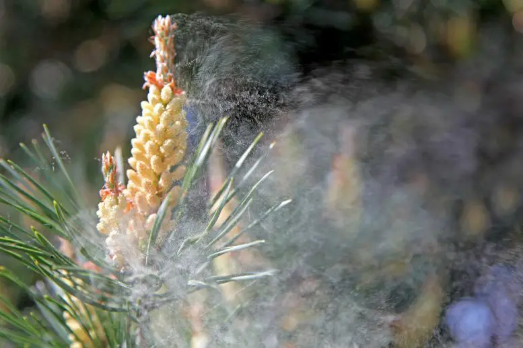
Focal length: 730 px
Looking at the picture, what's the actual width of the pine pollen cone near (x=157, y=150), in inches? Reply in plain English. About 0.7 inches, judging by the image.
